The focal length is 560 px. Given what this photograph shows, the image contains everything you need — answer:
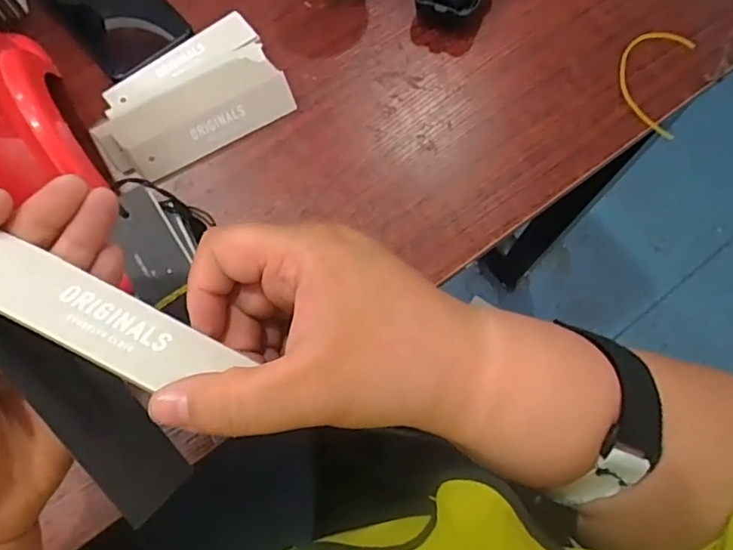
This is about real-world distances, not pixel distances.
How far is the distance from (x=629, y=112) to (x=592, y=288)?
82.9 cm

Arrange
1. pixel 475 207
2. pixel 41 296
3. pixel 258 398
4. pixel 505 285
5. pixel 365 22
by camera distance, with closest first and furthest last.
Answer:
pixel 258 398 < pixel 41 296 < pixel 475 207 < pixel 365 22 < pixel 505 285

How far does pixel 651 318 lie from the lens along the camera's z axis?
1.199 metres

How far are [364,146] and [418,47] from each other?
10.1 cm

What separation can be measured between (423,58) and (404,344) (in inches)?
12.71

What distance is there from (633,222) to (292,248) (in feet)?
4.050

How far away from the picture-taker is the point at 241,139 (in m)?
0.436

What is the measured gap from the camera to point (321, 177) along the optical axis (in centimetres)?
42.5

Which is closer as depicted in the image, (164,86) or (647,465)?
(647,465)

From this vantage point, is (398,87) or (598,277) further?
(598,277)

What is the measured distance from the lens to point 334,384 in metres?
0.186

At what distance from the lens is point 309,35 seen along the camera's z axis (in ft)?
1.504

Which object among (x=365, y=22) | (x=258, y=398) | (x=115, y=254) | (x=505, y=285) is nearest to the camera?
(x=258, y=398)

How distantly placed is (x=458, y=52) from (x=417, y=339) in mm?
325

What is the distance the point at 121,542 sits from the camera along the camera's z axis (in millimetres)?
871

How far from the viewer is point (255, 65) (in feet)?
1.388

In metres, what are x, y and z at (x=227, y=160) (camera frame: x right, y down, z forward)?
(-0.107, -0.088, 0.432)

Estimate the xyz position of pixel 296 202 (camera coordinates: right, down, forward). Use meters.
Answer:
(-0.053, -0.054, 0.420)

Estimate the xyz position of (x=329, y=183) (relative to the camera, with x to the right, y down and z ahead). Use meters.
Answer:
(-0.028, -0.068, 0.423)

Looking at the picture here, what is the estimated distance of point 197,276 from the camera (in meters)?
0.215

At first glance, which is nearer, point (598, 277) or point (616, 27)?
point (616, 27)

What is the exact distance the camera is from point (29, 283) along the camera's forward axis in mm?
208

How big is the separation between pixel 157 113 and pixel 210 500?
27.51 inches
